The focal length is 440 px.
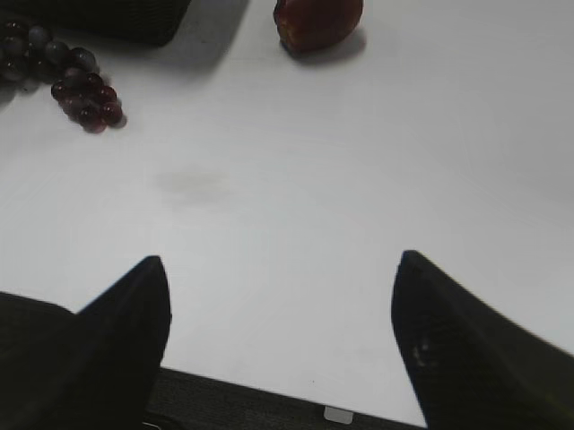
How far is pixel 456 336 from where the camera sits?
86 mm

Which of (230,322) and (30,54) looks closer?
(230,322)

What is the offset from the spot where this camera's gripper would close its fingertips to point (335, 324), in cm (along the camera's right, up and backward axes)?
(3.6, -6.7, -20.2)

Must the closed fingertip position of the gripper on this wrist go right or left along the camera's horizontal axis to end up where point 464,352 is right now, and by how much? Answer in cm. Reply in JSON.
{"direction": "right", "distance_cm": 3.4}

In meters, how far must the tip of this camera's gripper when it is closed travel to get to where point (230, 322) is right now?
0.21

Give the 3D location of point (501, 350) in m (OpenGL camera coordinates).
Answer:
(0.036, -0.026, -0.076)

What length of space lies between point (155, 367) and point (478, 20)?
491mm

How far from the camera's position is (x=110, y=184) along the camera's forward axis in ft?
1.19

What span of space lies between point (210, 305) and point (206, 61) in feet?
0.77

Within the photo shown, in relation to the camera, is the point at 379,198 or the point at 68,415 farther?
the point at 379,198

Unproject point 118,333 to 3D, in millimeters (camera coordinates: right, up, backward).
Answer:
(-33, -26, -86)

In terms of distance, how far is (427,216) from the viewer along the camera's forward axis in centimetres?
36.7

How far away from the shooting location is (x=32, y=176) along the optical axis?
36.3 centimetres

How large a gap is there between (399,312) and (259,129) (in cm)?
29.8

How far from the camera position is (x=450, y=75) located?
0.44 metres

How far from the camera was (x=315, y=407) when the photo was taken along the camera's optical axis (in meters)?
0.31

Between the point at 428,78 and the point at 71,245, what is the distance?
352mm

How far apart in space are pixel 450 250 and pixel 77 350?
1.066ft

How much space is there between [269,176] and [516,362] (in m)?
0.31

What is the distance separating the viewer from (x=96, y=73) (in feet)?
1.34

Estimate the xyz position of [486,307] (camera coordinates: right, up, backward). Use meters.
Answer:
(0.041, -0.023, -0.091)

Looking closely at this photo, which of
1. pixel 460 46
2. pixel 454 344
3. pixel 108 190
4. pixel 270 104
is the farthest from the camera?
pixel 460 46

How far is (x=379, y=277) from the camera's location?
1.120ft

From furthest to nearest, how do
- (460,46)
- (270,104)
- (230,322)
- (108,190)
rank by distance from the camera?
1. (460,46)
2. (270,104)
3. (108,190)
4. (230,322)

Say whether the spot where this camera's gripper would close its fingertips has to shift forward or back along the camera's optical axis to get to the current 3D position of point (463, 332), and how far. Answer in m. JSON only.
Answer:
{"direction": "back", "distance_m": 0.038}

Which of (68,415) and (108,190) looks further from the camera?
(108,190)

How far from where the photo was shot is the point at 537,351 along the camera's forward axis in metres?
0.07
